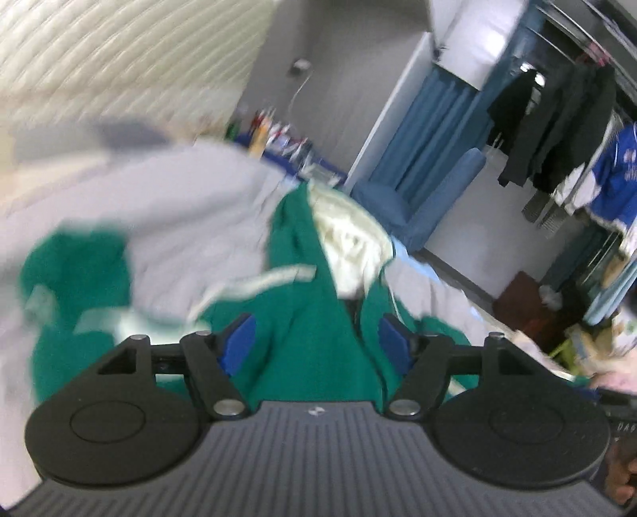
If I'm looking through this camera, how far away is the blue-covered chair at (446, 199)? Measure in inches.
Answer:
56.2
If I'm looking through this camera, how far away is the padded headboard at (119, 60)? Measure in inches.
Answer:
18.0
If I'm looking through this camera, how far away is point (180, 241)? Measure in inches.
Answer:
17.9
If I'm looking through this camera, how far away is point (317, 76)? Measure in inches.
Answer:
48.1
If I'm looking through this camera, how far away is point (172, 138)? Measure in inches.
Answer:
21.9
